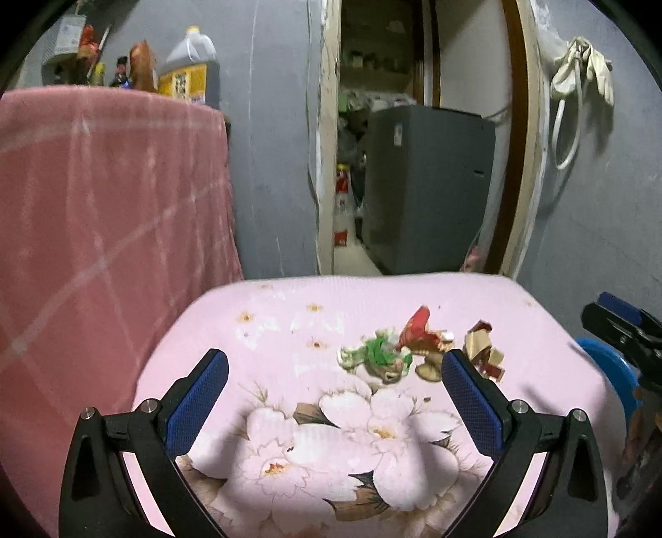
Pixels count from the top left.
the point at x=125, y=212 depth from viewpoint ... 164 mm
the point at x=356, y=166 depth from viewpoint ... 1489 mm
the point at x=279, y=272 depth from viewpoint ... 686 mm
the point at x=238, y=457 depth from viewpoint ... 117 mm
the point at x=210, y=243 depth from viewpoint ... 389 mm
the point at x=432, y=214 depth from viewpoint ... 1043 mm
